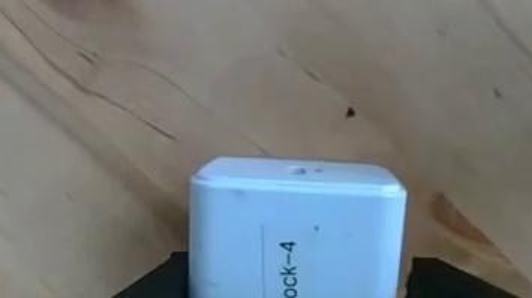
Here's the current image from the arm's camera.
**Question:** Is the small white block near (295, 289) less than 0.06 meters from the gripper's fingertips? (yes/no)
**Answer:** yes

